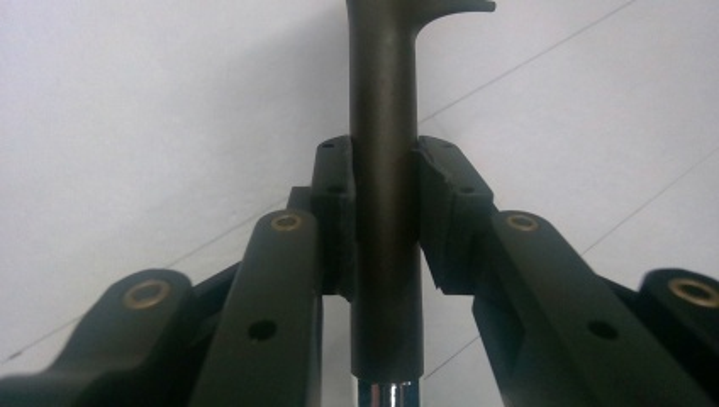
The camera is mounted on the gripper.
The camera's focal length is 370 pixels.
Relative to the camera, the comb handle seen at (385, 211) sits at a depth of 99 mm.
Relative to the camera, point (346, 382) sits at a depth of 149 mm.
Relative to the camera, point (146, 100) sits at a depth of 172 mm.
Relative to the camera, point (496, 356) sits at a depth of 74 mm.
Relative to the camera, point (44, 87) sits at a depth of 169 mm.
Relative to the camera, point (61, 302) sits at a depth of 143 mm.
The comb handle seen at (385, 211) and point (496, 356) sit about 43 mm from each other.
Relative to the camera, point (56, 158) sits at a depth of 160 mm.
